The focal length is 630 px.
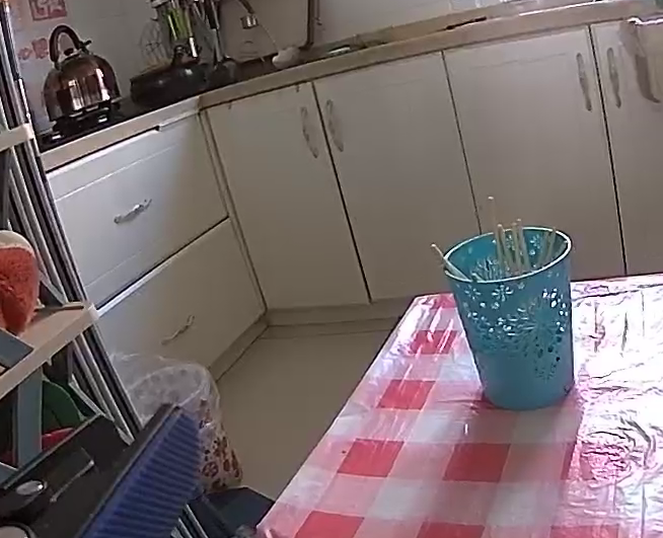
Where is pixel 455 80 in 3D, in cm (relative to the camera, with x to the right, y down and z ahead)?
(30.3, -47.5, 149.6)

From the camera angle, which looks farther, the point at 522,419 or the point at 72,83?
the point at 72,83

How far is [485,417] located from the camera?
622 millimetres

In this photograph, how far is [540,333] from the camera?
574 mm

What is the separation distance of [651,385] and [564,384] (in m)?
0.093

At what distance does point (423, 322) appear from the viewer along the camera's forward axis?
851 mm

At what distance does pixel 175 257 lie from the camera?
1.688m

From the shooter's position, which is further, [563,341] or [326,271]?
[326,271]

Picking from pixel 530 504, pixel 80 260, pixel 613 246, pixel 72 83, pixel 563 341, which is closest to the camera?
pixel 530 504

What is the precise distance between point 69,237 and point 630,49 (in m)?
1.378

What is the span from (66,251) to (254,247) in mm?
1187

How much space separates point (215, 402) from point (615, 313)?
839 mm

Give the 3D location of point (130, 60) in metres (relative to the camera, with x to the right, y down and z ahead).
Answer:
(-0.811, -0.787, 2.252)

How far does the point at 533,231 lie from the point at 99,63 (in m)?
1.542

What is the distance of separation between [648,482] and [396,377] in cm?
34.6

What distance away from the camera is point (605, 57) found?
1.317 m

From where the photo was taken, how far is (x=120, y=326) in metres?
1.469

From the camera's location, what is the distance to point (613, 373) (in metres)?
0.616

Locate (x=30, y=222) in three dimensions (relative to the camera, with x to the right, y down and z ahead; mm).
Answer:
(-368, -51, 693)

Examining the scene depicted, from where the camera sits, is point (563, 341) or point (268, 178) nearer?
point (563, 341)

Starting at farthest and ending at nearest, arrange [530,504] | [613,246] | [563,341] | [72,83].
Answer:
[72,83]
[613,246]
[563,341]
[530,504]

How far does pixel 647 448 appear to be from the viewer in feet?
1.611

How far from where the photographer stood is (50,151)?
1.298 meters
